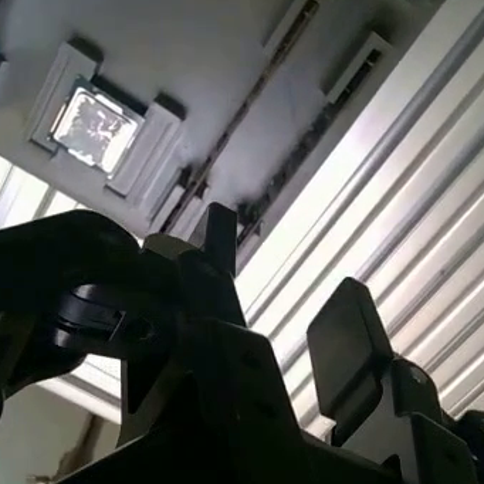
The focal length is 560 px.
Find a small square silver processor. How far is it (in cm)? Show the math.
Pixel: (97, 128)
Edge pixels: (63, 109), (127, 148)
Apparent size = √((127 - 63)² + (148 - 109)²) = 75 px
Actual size ≈ 3.5 cm
Depth = focal length · actual size / apparent size = 560 · 3.5 / 75 = 26.1 cm
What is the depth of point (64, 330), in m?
0.096
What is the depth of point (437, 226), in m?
0.317
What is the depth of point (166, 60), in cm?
26.9
